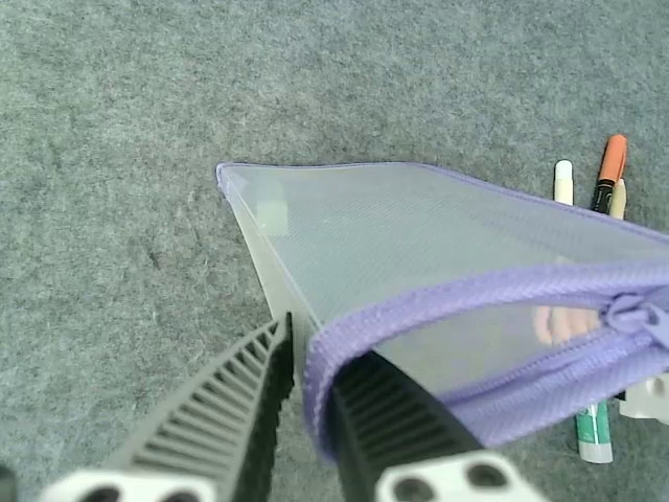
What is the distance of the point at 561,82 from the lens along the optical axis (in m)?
0.378

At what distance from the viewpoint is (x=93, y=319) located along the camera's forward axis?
262mm

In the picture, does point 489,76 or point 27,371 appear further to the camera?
point 489,76

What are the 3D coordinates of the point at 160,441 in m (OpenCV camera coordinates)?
(-0.032, 0.035, 0.087)

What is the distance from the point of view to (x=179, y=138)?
0.288 meters

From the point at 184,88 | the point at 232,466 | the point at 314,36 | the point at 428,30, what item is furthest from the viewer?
the point at 428,30

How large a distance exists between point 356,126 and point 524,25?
172 mm

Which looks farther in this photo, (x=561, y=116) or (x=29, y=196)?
(x=561, y=116)

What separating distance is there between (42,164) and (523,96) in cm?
33.2

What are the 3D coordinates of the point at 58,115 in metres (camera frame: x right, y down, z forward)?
(-0.158, -0.078, 0.271)

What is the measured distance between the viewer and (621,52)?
0.400 m

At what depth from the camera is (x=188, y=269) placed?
27.9cm

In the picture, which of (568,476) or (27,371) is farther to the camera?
(568,476)

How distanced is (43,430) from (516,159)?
1.146 ft

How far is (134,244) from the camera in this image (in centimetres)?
27.3

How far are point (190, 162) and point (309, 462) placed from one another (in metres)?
0.195

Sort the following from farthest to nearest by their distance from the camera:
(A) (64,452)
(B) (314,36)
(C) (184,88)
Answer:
(B) (314,36) → (C) (184,88) → (A) (64,452)

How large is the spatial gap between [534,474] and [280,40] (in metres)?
0.340

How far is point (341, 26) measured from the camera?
330 mm

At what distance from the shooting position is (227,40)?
0.306 meters

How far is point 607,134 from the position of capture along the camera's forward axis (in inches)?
15.08

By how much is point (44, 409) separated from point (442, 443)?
24.1 centimetres

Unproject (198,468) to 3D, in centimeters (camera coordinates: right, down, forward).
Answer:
(-2.3, 3.7, 8.1)
